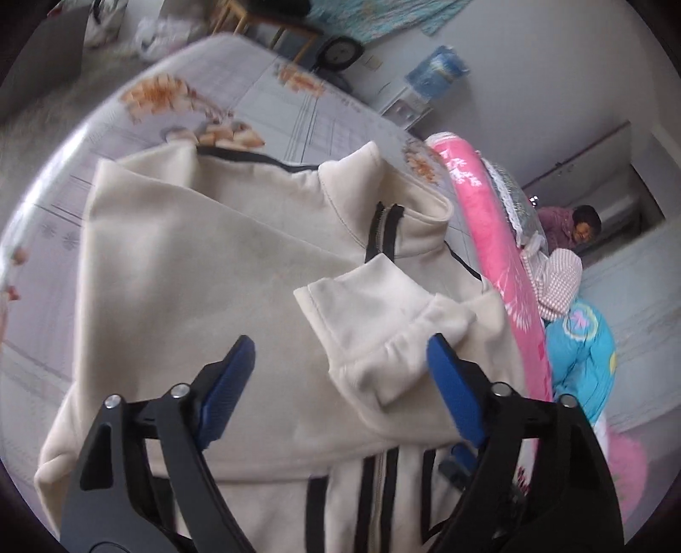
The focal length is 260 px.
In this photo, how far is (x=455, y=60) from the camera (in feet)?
3.557

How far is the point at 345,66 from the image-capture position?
1229 mm

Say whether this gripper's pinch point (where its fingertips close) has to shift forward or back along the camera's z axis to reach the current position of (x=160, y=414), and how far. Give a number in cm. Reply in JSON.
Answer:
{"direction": "back", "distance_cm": 7.6}

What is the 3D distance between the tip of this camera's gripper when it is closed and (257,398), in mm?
71

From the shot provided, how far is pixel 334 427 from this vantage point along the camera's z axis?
0.526 ft

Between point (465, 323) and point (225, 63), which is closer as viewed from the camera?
point (465, 323)

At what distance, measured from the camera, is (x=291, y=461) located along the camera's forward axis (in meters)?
0.136

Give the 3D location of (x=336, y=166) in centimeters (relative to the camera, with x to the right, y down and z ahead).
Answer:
(-0.6, -9.5, 22.4)

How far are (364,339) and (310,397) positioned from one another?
0.056 meters

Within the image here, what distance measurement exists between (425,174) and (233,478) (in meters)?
0.510

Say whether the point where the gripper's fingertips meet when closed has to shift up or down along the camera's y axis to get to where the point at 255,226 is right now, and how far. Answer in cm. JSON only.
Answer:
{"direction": "up", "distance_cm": 6.8}

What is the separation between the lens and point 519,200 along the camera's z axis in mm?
613

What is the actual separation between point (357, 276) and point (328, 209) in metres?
0.066

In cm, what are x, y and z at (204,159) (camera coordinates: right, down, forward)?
(-11.1, -9.0, 17.7)

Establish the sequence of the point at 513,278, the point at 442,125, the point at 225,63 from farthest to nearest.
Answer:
1. the point at 442,125
2. the point at 513,278
3. the point at 225,63

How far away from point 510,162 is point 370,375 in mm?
2516

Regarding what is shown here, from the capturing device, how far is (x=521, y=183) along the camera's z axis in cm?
202.0

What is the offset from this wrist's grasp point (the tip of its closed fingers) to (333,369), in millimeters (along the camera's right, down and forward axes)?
(-6, 32, 40)

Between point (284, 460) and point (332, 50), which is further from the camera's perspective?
point (332, 50)

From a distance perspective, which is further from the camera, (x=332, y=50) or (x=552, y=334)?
(x=332, y=50)

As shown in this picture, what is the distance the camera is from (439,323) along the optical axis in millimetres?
199

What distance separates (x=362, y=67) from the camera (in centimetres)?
138.8

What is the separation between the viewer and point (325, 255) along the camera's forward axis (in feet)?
0.709

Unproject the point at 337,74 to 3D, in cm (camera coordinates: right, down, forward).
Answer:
(-3.2, -121.0, 127.5)

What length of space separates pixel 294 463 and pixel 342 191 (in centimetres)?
21.8

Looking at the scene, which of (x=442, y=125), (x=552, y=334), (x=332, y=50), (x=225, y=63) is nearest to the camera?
(x=225, y=63)

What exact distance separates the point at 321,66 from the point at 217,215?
1550 mm
